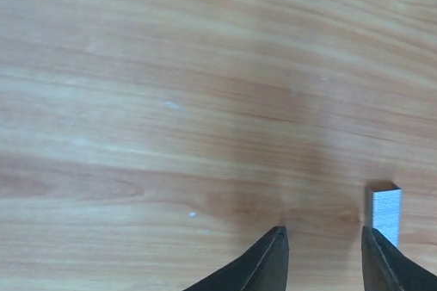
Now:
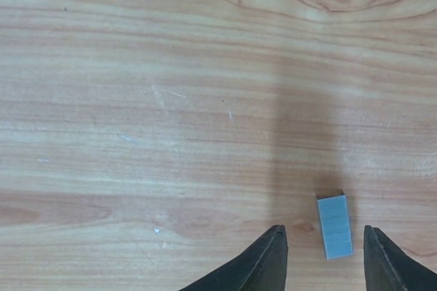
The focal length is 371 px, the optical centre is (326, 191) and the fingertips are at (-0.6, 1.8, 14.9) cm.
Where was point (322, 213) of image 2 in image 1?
[376, 206]
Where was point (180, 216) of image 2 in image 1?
[220, 199]
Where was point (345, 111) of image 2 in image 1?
[411, 101]
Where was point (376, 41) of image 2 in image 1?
out of view
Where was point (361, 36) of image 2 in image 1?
out of view
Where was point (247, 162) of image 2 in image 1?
[303, 145]
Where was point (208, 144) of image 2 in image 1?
[265, 121]
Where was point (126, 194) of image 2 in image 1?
[162, 170]
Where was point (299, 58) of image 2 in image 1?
[376, 38]
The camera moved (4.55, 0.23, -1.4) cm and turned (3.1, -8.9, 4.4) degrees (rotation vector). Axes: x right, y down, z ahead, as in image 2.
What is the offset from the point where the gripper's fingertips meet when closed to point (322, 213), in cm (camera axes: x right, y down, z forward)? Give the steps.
Same point in image 1: (376, 206)
Lens distortion: small
Corrected for the turn = (376, 206) rotated by (-3.1, 8.9, -4.4) degrees = (439, 221)
Parallax in x = 439 - 322 = 117 px
Pixels from centre = 439 - 326 = 113 px
Depth = (focal length * move right - pixels from centre * move ahead) / parallax = (371 * 4.55 - 113 * (-1.4)) / 117 = (1688.05 - (-158.2)) / 117 = 1846.25 / 117 = 15.8 cm
Right of the camera = (x - centre x) * depth / focal length = (322 - 326) * 15.8 / 371 = -0.2 cm
Down from the camera = (y - centre y) * depth / focal length = (213 - 191) * 15.8 / 371 = 0.9 cm
Offset = (right, down, depth) - fingertips = (-0.2, 0.9, 15.8) - (-0.6, 1.8, 14.9) = (0.4, -0.9, 0.9) cm
Would the fingertips close on that exact spot? maybe
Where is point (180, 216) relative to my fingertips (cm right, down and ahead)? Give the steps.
Same point in image 1: (220, 199)
Lens distortion: small
Corrected for the turn = (220, 199) rotated by (-3.1, 8.9, -4.4) degrees = (282, 224)
Parallax in x = 282 - 180 = 102 px
Pixels from centre = 282 - 326 = -44 px
Depth = (focal length * move right - pixels from centre * move ahead) / parallax = (371 * 4.55 - (-44) * (-1.4)) / 102 = (1688.05 - 61.6) / 102 = 1626.45 / 102 = 15.9 cm
Right of the camera = (x - centre x) * depth / focal length = (180 - 326) * 15.9 / 371 = -6.3 cm
Down from the camera = (y - centre y) * depth / focal length = (216 - 191) * 15.9 / 371 = 1.1 cm
Offset = (right, down, depth) - fingertips = (-6.3, 1.1, 15.9) - (-0.6, 1.8, 14.9) = (-5.7, -0.7, 1.0) cm
Would the fingertips close on that exact spot? no
